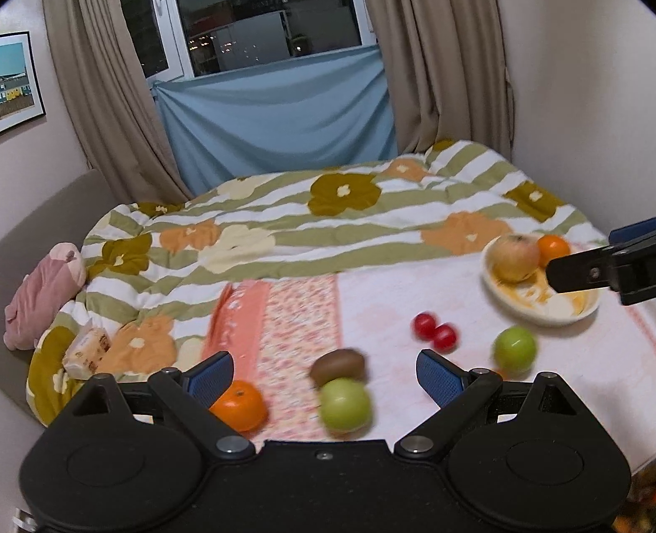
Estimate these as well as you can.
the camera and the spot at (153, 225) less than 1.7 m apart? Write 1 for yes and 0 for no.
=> 1
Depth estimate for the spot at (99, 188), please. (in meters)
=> around 1.202 m
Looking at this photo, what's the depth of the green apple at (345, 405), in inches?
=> around 10.3 in
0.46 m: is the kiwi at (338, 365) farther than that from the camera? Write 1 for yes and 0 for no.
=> 0
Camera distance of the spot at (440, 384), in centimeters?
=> around 11.6 cm
